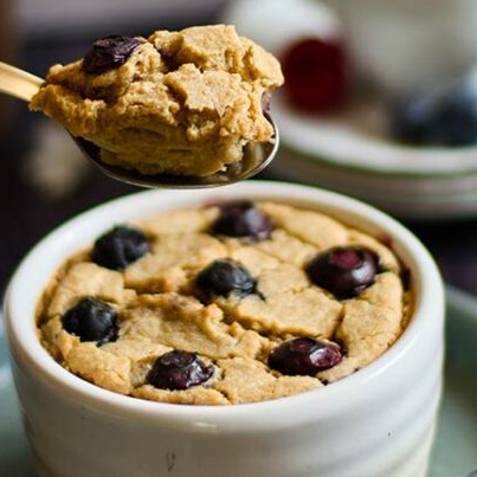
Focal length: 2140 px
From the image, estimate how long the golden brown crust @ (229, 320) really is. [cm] Around 7.7 cm, longest side.
